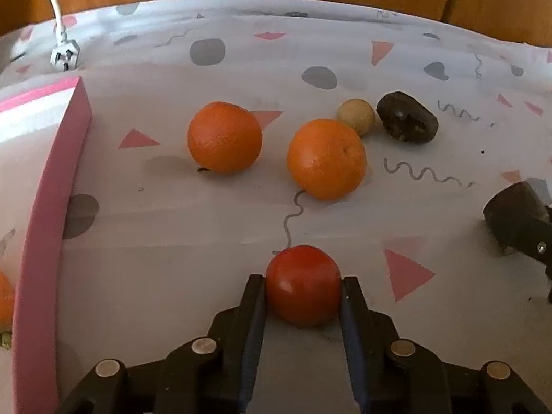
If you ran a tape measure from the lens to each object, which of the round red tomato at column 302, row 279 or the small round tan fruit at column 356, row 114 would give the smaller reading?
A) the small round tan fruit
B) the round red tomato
B
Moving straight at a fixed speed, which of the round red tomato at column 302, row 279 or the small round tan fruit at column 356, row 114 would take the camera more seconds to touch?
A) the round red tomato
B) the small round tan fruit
B
